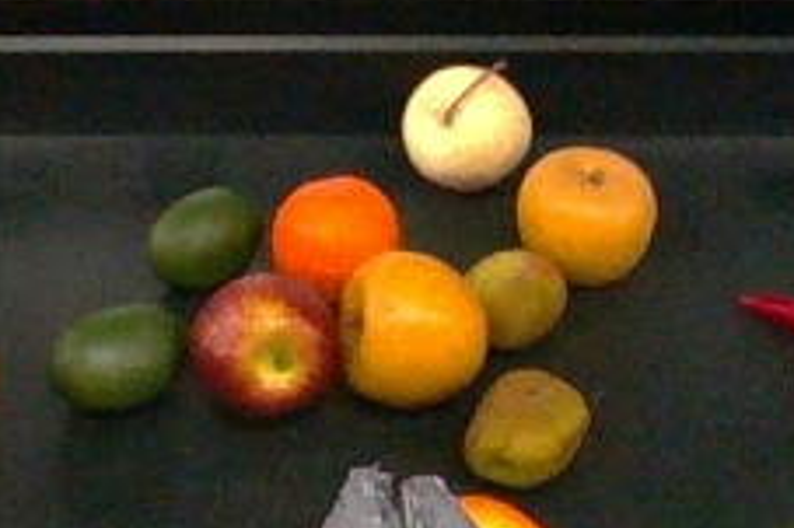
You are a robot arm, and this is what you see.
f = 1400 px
Which way should a wrist camera swing, right or left, to re-center its view from the dull yellow-brown fruit seen at 526,428 to the red apple?
Options: left | right
left
Would shifting the red apple to the right, in the camera's view, reduce its clearance from the dull yellow-brown fruit seen at 526,428?
Options: no | yes
yes
